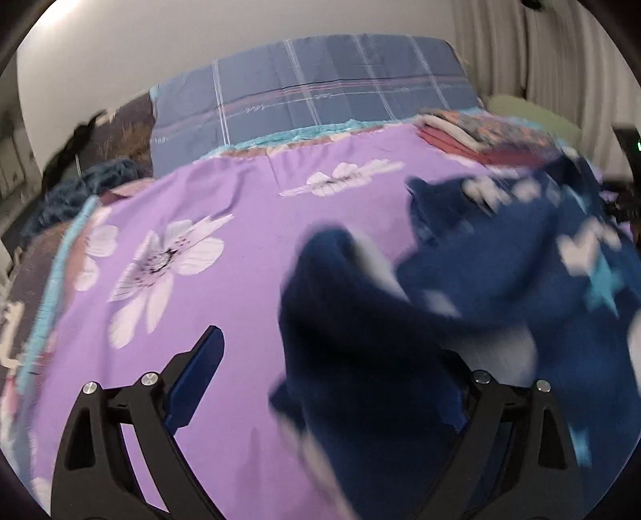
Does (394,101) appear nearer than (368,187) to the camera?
No

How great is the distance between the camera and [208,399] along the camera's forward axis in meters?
0.151

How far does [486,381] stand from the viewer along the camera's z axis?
0.206 feet

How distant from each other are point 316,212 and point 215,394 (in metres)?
0.210

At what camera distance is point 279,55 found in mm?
695

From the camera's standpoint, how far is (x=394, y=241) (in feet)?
0.730

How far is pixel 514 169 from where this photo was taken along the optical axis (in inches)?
11.77

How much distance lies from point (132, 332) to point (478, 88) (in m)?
1.846

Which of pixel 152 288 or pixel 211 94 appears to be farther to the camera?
pixel 211 94

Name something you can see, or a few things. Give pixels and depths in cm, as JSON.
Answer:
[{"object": "purple flowered bedspread", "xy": [239, 224], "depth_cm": 30.3}, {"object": "bed", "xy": [320, 207], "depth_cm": 28.1}, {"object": "blue plaid pillow", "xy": [312, 92], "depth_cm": 73.6}]

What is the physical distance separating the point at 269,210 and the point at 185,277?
0.134 m

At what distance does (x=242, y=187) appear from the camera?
0.510 meters

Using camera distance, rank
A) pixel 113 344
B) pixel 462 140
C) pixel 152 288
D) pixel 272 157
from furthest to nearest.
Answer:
1. pixel 272 157
2. pixel 462 140
3. pixel 152 288
4. pixel 113 344

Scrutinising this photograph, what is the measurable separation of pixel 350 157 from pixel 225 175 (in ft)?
1.017

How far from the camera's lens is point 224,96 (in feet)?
2.251

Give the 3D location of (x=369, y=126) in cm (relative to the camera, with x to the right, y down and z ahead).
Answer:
(18.4, -47.2, 75.2)

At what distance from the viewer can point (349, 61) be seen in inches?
29.23

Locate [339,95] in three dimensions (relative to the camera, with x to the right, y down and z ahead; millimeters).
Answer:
(81, -613, 756)
